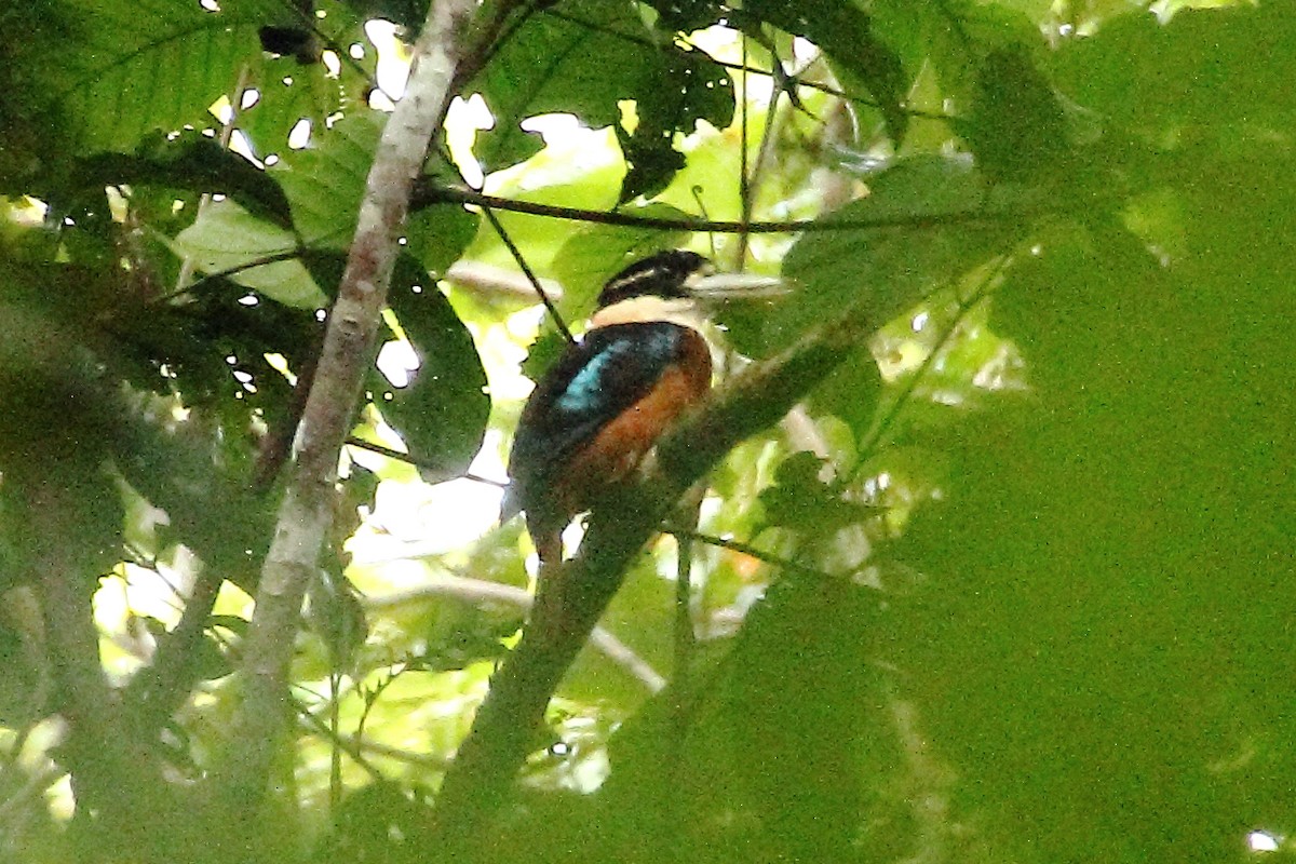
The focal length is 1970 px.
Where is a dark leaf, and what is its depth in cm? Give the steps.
Position in the image: (435, 382)
Endpoints: (407, 258), (451, 475)
Apparent size = sqrt((451 - 407)^2 + (475 - 258)^2) = 221 px
Real size: about 10.8 cm
Distance = focal length * real size / apparent size = 1970 * 10.8 / 221 = 96.3 cm
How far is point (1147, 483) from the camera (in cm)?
79.7
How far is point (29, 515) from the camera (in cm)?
89.2
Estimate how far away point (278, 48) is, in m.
1.017
